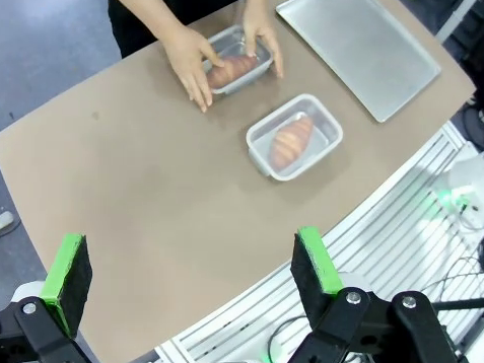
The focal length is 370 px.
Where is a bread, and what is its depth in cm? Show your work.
Pixel: (291, 138)
Edges: (279, 130), (302, 153)
Size in pixels = √((302 - 279)² + (153 - 130)²) = 33 px
Real size ≈ 6.9 cm
Depth = focal length · real size / size in pixels = 370 · 6.9 / 33 = 77.4 cm
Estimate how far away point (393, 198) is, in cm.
87.6
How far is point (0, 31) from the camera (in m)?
2.04
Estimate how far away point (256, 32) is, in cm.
79.5
